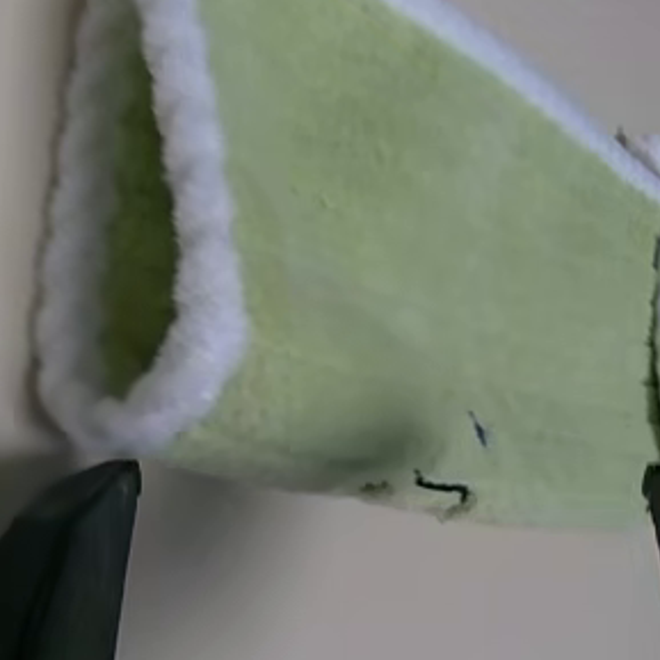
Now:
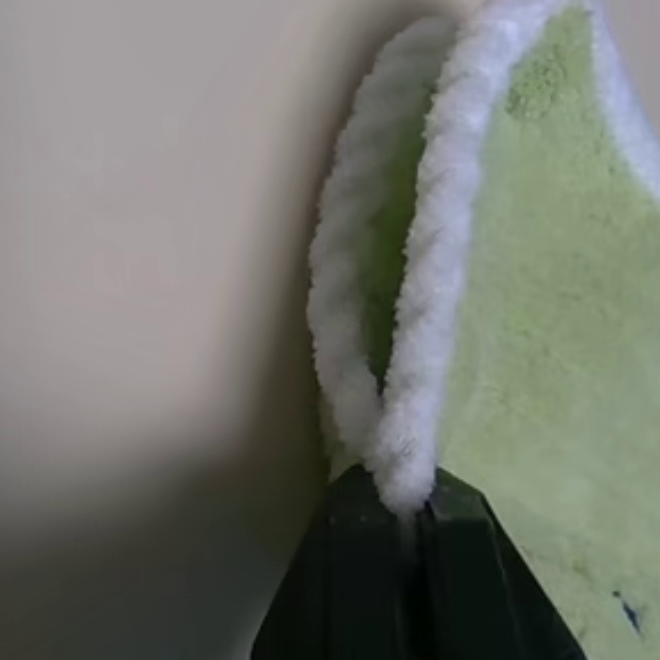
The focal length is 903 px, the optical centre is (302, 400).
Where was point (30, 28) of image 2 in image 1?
out of view
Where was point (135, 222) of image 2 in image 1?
out of view
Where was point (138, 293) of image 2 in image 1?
out of view
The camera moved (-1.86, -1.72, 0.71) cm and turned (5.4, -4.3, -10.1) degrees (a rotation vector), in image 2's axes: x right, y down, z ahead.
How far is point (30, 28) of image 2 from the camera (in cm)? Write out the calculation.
In image 1: out of view, so can't triangulate
Depth by eye ~ 10.8 cm
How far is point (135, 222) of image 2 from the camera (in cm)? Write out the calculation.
In image 1: out of view, so can't triangulate
Depth by eye ~ 11.9 cm
